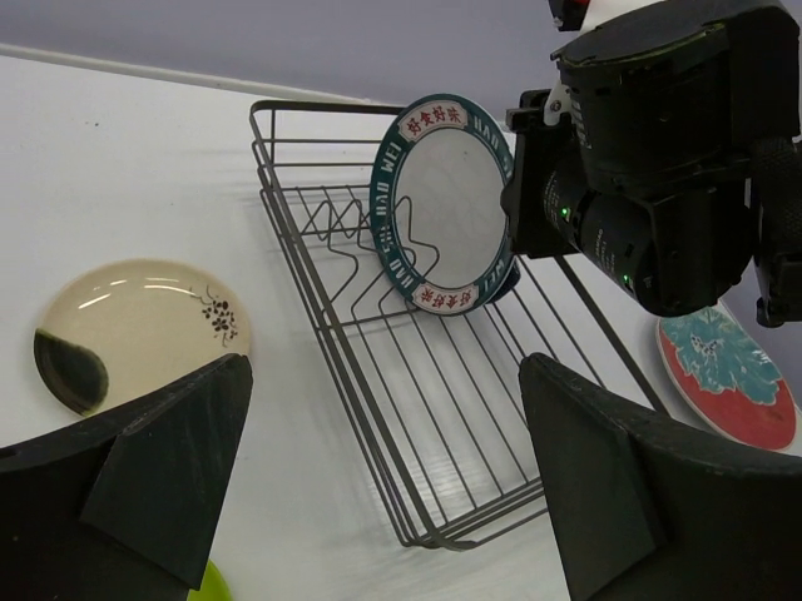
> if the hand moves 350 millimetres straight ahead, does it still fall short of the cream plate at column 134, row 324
No
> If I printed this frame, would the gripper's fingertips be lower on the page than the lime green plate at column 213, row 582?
No.
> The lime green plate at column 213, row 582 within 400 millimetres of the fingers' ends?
Yes
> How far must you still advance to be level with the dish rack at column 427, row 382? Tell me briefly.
Something like 159 millimetres.
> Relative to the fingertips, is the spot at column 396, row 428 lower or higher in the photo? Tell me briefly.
The spot at column 396, row 428 is lower in the photo.
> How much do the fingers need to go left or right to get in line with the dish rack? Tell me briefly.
Around 29 millimetres to the right.
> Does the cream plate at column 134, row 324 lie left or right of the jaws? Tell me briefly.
Pretty sure it's left.
